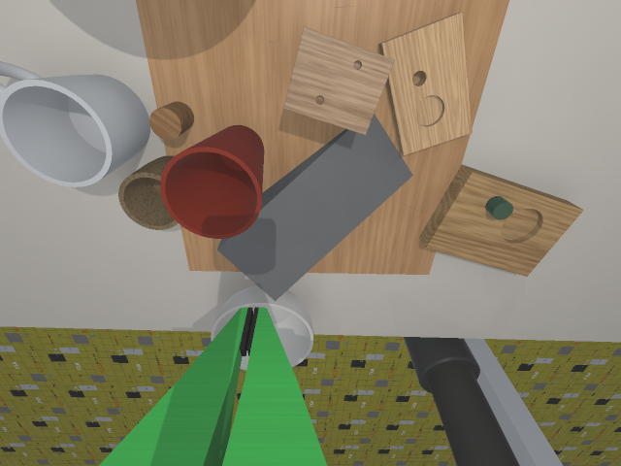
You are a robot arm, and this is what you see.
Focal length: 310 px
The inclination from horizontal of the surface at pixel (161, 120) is 0°.
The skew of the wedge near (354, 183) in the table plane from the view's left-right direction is 38°.
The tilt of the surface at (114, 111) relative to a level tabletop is 89°.
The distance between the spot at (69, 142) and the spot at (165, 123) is 0.097 m.
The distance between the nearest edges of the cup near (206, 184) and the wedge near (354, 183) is 0.020 m.
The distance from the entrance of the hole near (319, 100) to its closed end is 0.004 m.
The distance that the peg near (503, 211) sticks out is 0.015 m.
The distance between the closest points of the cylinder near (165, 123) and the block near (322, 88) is 0.087 m.
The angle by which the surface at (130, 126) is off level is 89°.
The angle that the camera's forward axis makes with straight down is 31°.
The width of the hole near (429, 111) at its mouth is 0.026 m.
